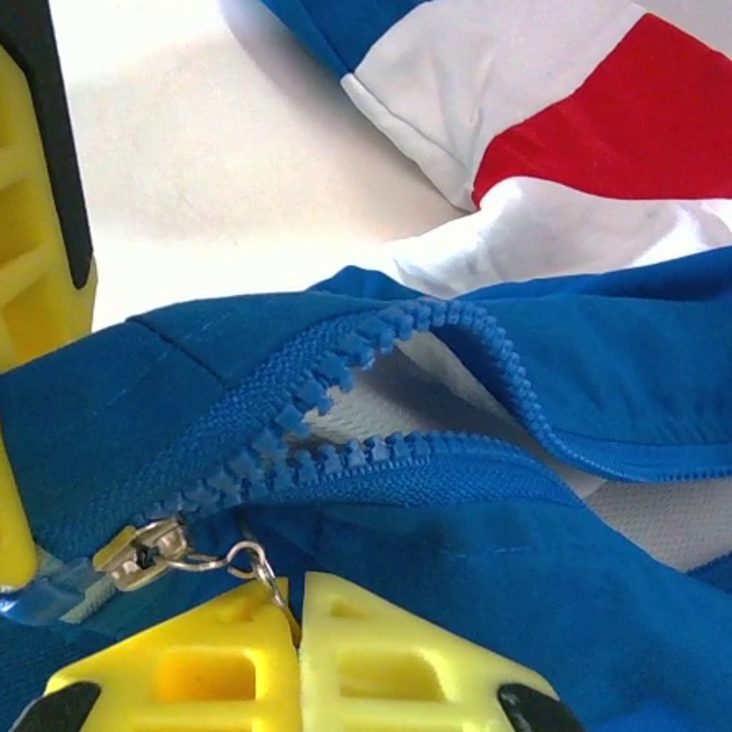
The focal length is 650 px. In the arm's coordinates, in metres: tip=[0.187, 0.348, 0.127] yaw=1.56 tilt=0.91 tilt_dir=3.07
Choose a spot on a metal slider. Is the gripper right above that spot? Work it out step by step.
Metal slider: pixel (141, 552)
Going straight down, the gripper lands at: (264, 650)
Error right in the image ≈ -0.022 m
Error up in the image ≈ 0.006 m
Image right, in the arm's axes = (cos(yaw), sin(yaw)) = (cos(1.56), sin(1.56)) = (0.011, 1.000)
Image up, in the arm's axes = (-sin(yaw), cos(yaw)) = (-1.000, 0.011)
Move = error right * image right + error up * image up = -0.022 * (0.011, 1.000) + 0.006 * (-1.000, 0.011) = (-0.006, -0.022) m
New position = tip + move = (0.187, 0.348) + (-0.006, -0.022) = (0.181, 0.326) m
Length of the move = sqrt((-0.006)^2 + (-0.022)^2) = 0.023 m
Lined up (within 0.02 m)? 0.023 >= 0.02, so no
